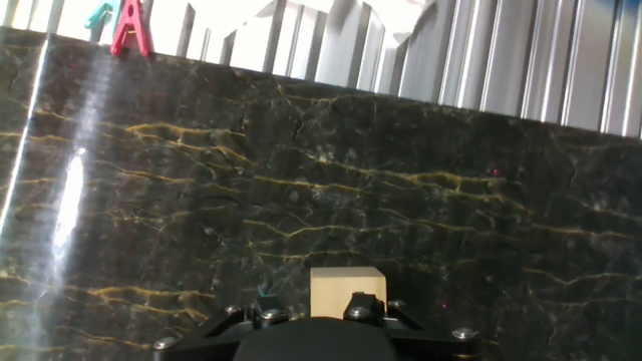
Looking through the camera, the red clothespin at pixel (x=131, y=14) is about 16.0 inches away.
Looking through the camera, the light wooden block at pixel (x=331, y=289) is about 13.5 inches away.
